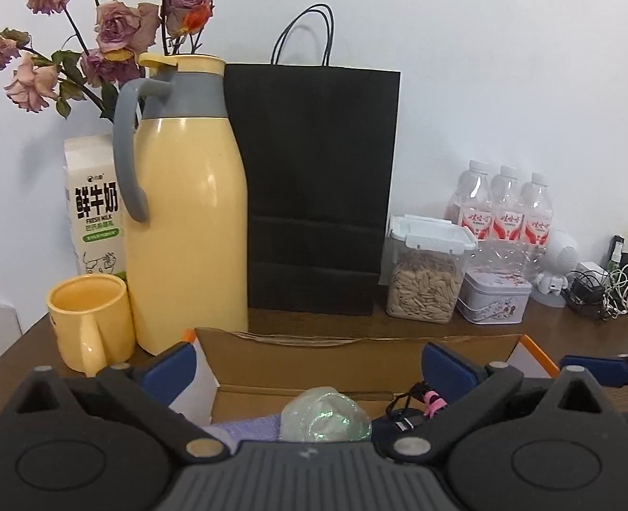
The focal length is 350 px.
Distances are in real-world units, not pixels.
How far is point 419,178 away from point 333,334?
0.953 feet

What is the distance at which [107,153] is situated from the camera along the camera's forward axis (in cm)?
39.4

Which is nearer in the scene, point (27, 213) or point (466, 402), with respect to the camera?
point (466, 402)

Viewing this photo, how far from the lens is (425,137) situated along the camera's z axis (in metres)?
0.53

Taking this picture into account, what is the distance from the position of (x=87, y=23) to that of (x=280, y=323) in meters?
0.64

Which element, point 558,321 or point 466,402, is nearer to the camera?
point 466,402

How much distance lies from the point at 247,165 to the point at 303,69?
14.6 centimetres

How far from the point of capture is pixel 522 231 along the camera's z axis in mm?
526

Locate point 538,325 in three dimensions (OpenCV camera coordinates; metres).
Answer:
(0.365, 0.112, 0.484)

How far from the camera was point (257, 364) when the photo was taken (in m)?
0.31

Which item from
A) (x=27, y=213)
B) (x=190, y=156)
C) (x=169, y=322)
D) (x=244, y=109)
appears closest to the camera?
(x=190, y=156)

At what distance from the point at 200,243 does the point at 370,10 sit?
444 mm

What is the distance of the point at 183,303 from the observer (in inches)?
13.27

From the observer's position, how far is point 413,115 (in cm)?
51.7

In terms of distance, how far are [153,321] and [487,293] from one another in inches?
17.23

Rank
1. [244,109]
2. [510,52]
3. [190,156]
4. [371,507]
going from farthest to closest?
[510,52]
[244,109]
[190,156]
[371,507]

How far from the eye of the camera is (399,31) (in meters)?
0.47

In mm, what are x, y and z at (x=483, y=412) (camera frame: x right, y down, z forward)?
(40, 37, 70)

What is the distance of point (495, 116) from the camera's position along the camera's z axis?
510 millimetres

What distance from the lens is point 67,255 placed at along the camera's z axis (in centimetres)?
59.6

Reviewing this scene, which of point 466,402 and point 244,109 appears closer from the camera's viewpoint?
point 466,402

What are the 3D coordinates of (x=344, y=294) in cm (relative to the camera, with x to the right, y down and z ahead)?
(4.2, 5.4, 48.5)

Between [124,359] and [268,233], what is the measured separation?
245 mm
